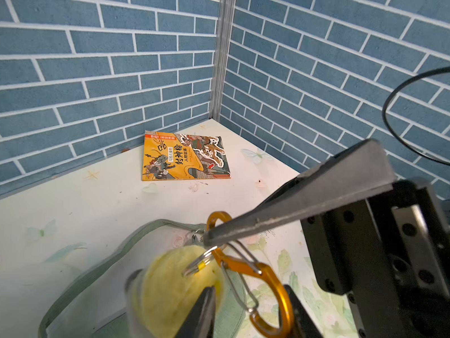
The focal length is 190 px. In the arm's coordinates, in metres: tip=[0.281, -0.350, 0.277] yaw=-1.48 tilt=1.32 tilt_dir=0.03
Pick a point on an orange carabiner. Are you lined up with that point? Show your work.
Orange carabiner: at (278, 289)
Where the gripper would land if lowered vertically: below the image
Offset right in the image ≈ 0.007 m
Offset up in the image ≈ -0.008 m (as if seen from straight overhead; perspective puts the point's pixel above the landing spot)
Image right, in the arm's axes = (cos(yaw), sin(yaw)) = (cos(-1.48), sin(-1.48)) = (0.091, -0.996)
Image up, in the arm's axes = (-sin(yaw), cos(yaw)) = (0.996, 0.091)
Move = offset right · image right + offset up · image up = 0.007 · (0.091, -0.996) + (-0.008) · (0.996, 0.091) = (-0.007, -0.008) m
Target = tip + move = (0.281, -0.350) + (-0.007, -0.008) = (0.274, -0.358) m
Distance to move = √((-0.007)² + (-0.008)²) = 0.011 m
Lined up (within 0.02 m)? 0.011 < 0.02, so yes
